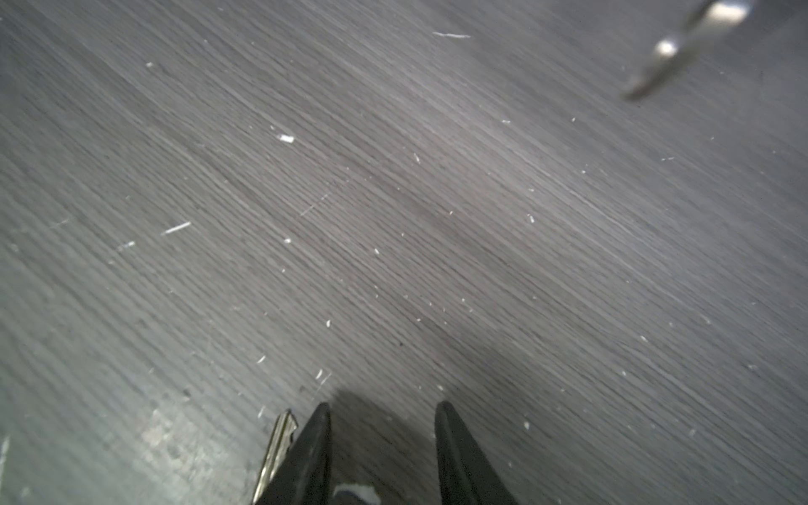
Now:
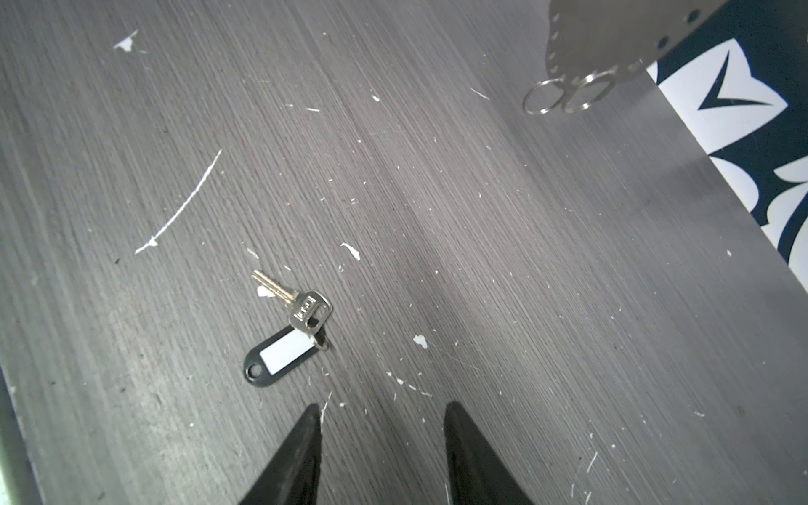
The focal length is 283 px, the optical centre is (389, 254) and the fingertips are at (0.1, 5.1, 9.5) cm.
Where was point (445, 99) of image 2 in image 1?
[403, 75]
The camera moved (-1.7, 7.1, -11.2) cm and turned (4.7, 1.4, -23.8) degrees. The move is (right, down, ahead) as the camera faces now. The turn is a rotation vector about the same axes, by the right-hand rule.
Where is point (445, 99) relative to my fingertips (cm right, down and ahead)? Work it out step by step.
Match in image 1: (403, 75)
Lens distortion: small, but non-square pixels can throw off triangulation
Estimated depth ≈ 26.8 cm
Right of the camera ≈ 5.3 cm
Down from the camera ≈ -13.7 cm
Offset = (right, down, depth) − fingertips = (5.3, -13.7, 26.8) − (0.1, 5.1, 9.5) = (5.2, -18.8, 17.3) cm
Between the fingers? no
